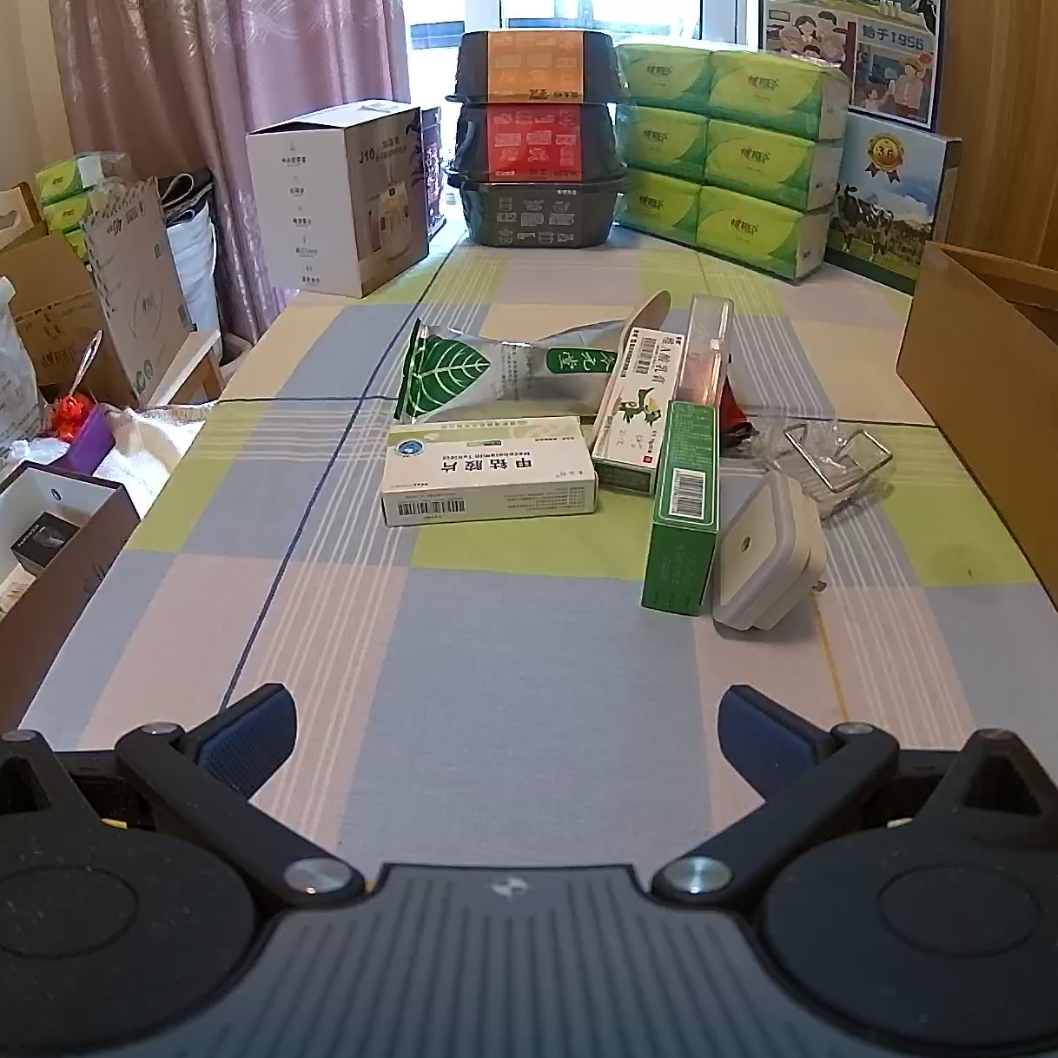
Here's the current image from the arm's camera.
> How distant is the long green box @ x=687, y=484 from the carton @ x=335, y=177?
Just about 17.8in.
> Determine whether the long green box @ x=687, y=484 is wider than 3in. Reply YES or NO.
NO
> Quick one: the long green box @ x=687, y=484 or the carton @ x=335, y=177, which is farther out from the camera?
The carton is the farther one.
